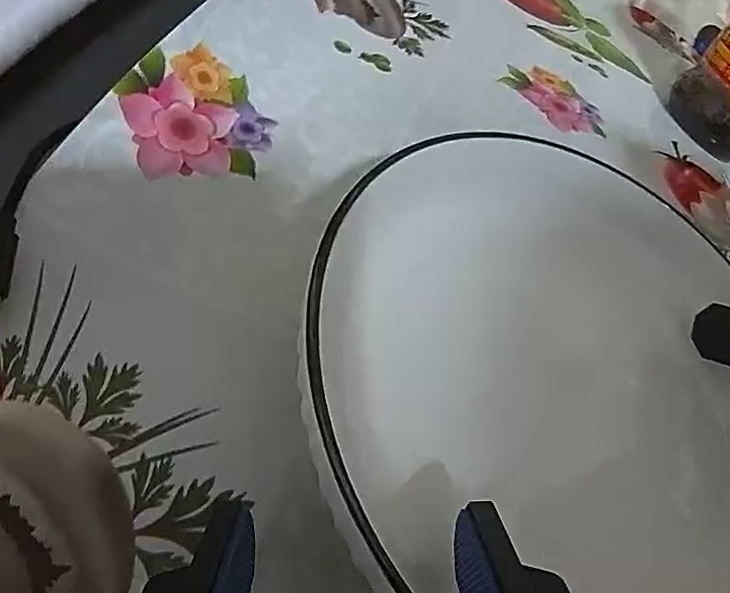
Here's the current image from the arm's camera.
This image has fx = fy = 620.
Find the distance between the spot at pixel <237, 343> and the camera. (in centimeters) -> 15.0 cm
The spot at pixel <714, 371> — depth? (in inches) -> 7.2 in
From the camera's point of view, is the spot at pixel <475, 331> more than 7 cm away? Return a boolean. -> true
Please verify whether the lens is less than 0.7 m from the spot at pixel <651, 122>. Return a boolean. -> true
